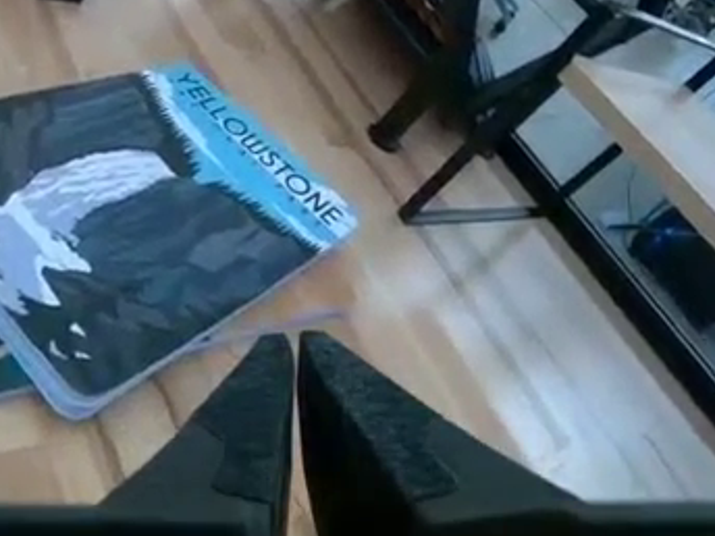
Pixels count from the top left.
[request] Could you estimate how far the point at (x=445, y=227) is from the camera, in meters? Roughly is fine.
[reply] About 0.51 meters.
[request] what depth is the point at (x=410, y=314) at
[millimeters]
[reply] Maybe 414 millimeters.
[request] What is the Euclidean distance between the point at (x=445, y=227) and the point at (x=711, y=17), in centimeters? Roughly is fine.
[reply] About 470 centimeters apart.
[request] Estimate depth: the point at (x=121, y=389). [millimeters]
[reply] Somewhere near 247 millimeters.
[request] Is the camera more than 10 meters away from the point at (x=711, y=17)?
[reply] no
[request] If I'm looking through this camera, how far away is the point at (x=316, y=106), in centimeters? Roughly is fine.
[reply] The point at (x=316, y=106) sits about 51 centimeters away.
